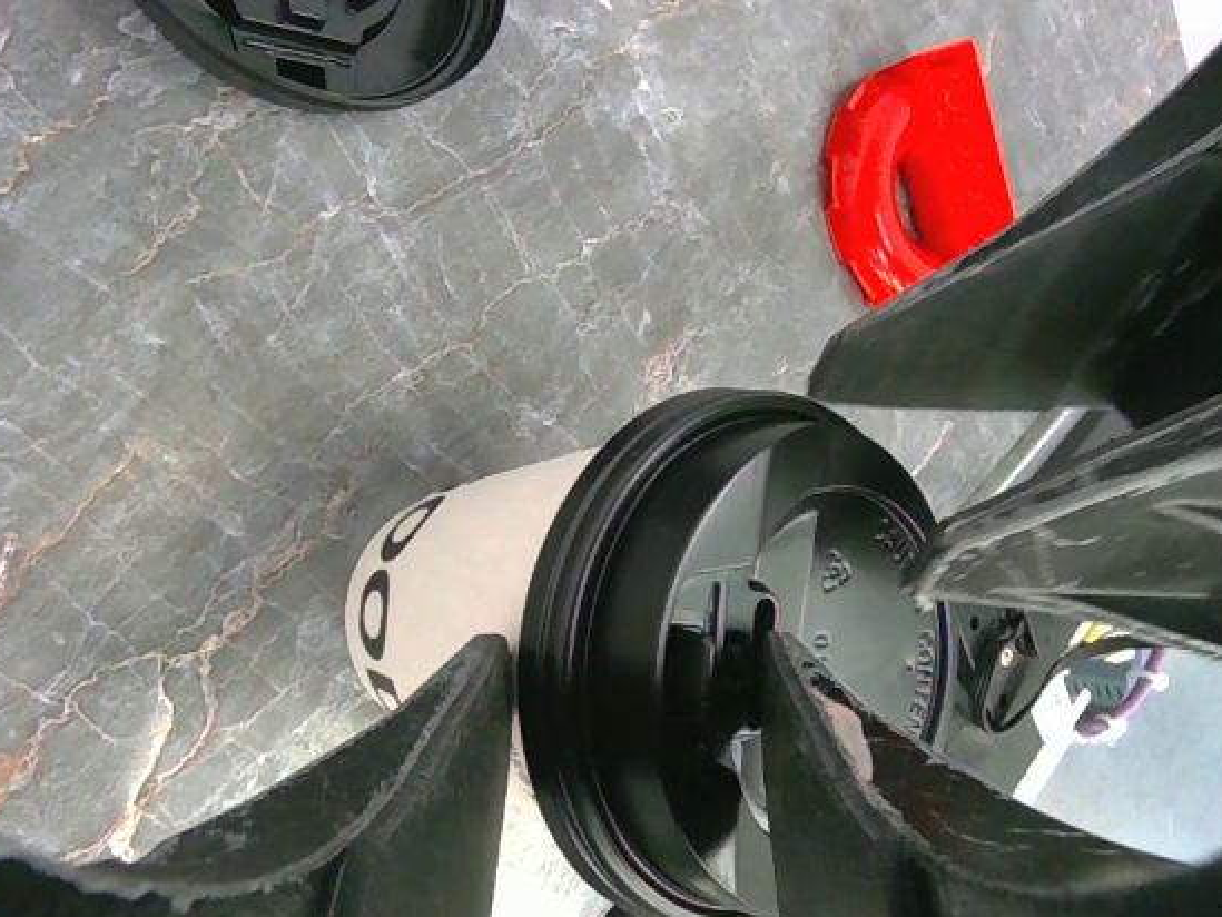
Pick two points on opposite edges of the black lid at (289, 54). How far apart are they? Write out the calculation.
Real size ≈ 6.6 cm
Opposite edges: (185, 54), (484, 54)
Size in pixels = 484 - 185 = 299 px
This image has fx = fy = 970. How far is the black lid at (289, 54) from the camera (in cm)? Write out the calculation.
Distance from the camera = focal length * real size / size in pixels = 970 * 6.6 / 299 = 21.4 cm
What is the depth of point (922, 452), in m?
0.37
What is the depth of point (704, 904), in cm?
14.4
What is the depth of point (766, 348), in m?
0.32
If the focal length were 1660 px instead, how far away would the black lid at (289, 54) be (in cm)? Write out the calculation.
Distance from the camera = focal length * real size / size in pixels = 1660 * 6.6 / 299 = 36.6 cm
